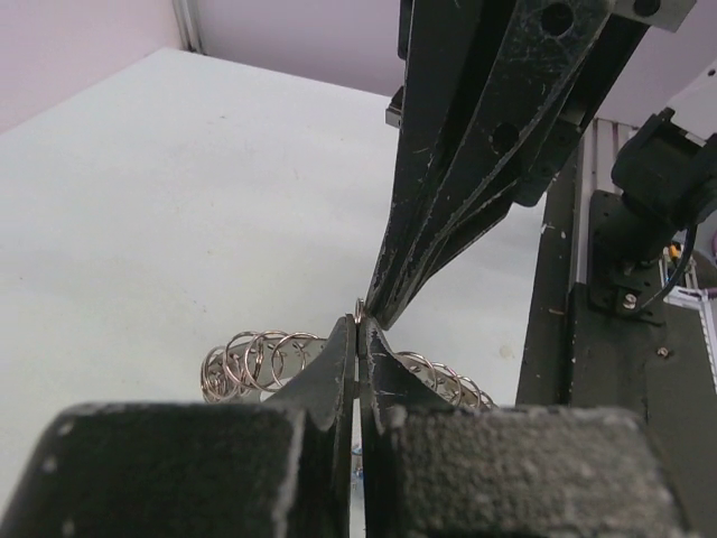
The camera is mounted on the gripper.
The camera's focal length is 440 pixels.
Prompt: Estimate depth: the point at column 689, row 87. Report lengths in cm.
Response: 36.0 cm.

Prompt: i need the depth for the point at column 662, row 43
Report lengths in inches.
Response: 23.5 in.

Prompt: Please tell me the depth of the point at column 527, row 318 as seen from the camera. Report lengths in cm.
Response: 41.4 cm.

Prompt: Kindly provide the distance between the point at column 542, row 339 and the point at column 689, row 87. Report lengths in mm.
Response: 244 mm.

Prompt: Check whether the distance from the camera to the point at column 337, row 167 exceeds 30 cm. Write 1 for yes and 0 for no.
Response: 1

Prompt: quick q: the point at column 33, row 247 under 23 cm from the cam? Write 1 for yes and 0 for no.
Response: 0

